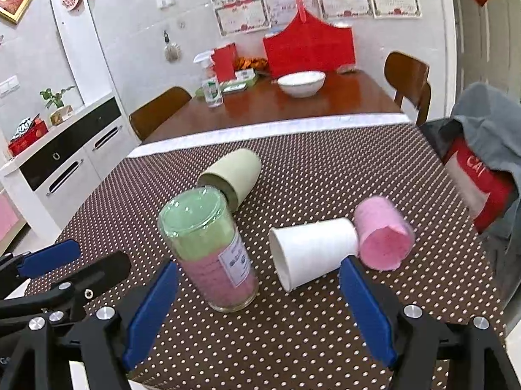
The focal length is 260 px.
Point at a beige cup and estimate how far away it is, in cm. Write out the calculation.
Pixel: (235, 174)
Edge pixels: (216, 161), (251, 188)
Size in the image = √((251 - 216)² + (188 - 161)²) = 44 px
True size ≈ 6.9 cm
Distance = focal length · true size / size in the image = 260 · 6.9 / 44 = 40.8 cm
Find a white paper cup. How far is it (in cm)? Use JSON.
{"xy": [305, 252], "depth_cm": 24.9}
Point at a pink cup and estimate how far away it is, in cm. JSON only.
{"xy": [385, 235], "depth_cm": 25.1}
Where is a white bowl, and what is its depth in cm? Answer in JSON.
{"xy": [298, 85], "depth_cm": 77.4}
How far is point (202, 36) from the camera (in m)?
1.224
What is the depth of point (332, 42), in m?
0.982
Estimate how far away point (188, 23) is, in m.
1.177
